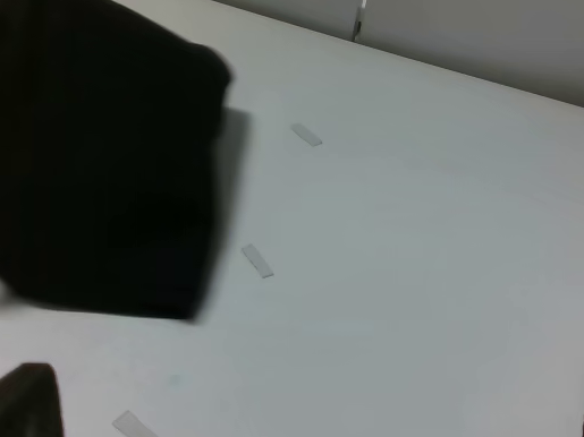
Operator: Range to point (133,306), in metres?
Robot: 0.428 meters
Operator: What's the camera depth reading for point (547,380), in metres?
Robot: 0.448 meters
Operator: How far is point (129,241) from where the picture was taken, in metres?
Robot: 0.450 meters
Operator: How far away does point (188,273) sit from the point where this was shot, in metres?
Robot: 0.443 meters
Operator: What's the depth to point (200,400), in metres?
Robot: 0.396 meters
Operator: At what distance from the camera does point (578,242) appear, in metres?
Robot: 0.546 meters
